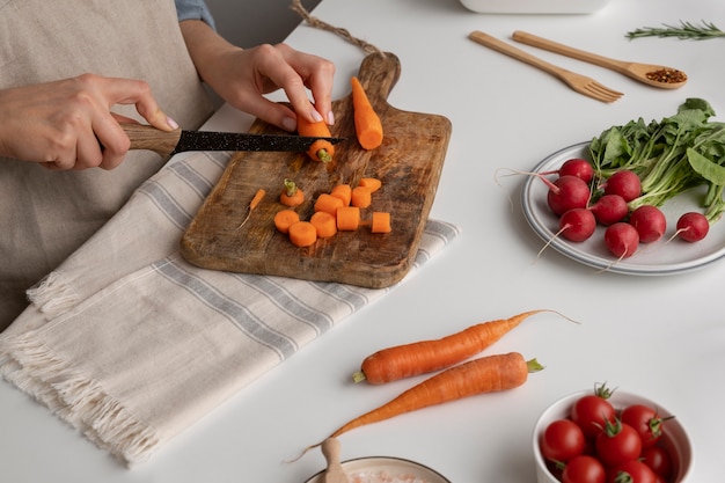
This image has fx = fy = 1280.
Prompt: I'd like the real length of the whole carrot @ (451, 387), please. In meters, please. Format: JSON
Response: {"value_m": 0.19}

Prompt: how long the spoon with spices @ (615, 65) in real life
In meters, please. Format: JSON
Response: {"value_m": 0.18}

